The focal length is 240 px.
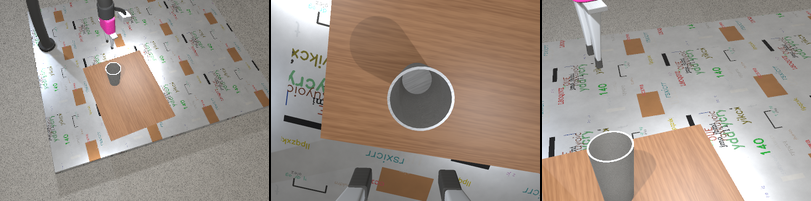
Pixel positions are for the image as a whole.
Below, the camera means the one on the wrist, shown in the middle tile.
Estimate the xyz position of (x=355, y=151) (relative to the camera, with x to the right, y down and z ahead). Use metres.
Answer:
(-0.085, 0.088, 0.409)

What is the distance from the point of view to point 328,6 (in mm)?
343

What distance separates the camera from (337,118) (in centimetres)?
39.1

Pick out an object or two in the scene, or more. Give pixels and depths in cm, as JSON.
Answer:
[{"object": "cup", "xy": [420, 97], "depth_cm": 35.8}]

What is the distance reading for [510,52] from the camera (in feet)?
1.178

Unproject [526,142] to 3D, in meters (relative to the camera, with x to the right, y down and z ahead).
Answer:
(0.204, 0.070, 0.401)

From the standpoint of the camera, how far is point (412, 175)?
42.1 centimetres

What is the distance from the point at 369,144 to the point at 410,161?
0.256 feet

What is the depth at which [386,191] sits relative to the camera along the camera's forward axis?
43.1cm

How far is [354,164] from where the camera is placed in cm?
41.6

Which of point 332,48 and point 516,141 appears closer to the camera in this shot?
point 332,48

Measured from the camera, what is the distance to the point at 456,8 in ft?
1.122

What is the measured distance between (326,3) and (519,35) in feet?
0.933

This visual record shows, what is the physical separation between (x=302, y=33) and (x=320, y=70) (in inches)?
2.38

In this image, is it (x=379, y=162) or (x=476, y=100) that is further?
(x=379, y=162)

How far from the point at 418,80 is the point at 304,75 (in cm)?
17.9

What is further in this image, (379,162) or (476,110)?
(379,162)

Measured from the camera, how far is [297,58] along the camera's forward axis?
364 mm
